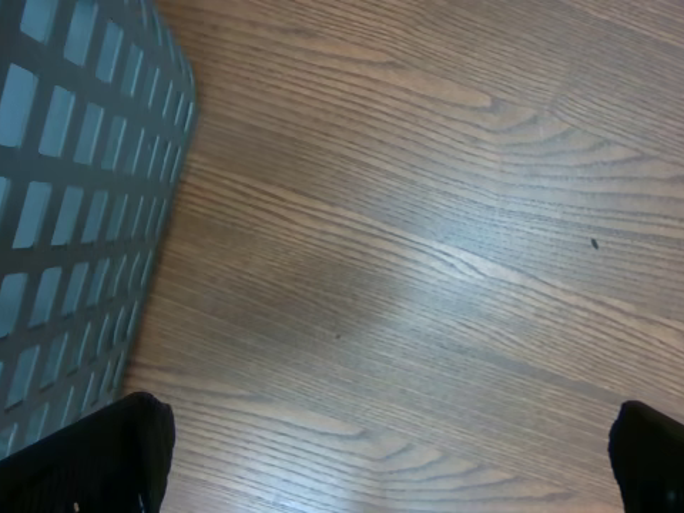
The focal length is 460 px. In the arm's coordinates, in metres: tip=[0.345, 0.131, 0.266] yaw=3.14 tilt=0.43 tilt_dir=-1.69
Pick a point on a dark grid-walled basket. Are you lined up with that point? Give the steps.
Dark grid-walled basket: at (64, 99)
Going straight down, the gripper lands at: (366, 289)
Error right in the image ≈ -0.122 m
Error up in the image ≈ 0.093 m
Image right, in the arm's axes = (cos(yaw), sin(yaw)) = (cos(3.14), sin(3.14)) = (-1.000, 0.002)
Image up, in the arm's axes = (-sin(yaw), cos(yaw)) = (-0.002, -1.000)
Move = error right · image right + error up · image up = -0.122 · (-1.000, 0.002) + 0.093 · (-0.002, -1.000) = (0.122, -0.093) m
Goal = tip + move = (0.345, 0.131) + (0.122, -0.093) = (0.467, 0.038) m
Length of the move = √(0.122² + (-0.093)²) = 0.153 m
Lined up (within 0.02 m)? 0.153 ≥ 0.02, so no
